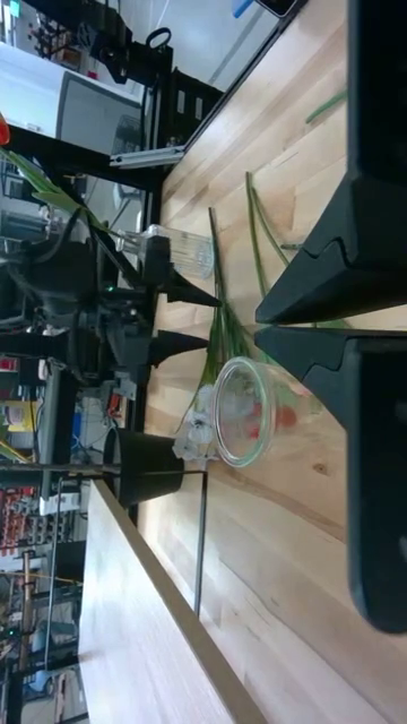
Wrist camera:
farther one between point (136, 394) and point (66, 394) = Point (66, 394)
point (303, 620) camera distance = 300 millimetres
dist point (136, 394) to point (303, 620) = 492 millimetres
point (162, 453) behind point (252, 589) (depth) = 172 millimetres
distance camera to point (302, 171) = 345 millimetres
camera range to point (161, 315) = 663 millimetres
